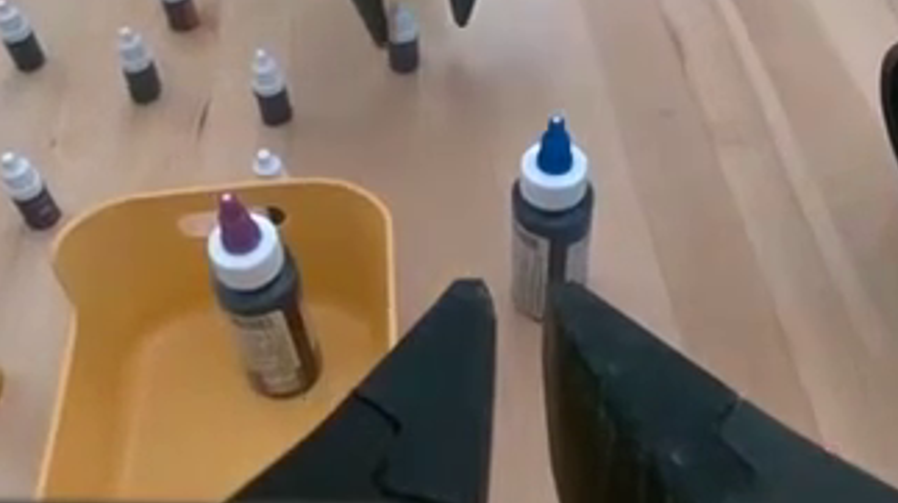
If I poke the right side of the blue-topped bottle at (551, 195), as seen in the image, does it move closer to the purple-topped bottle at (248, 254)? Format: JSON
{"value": "yes"}
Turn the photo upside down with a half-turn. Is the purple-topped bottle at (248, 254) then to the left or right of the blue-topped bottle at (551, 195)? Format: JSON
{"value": "right"}
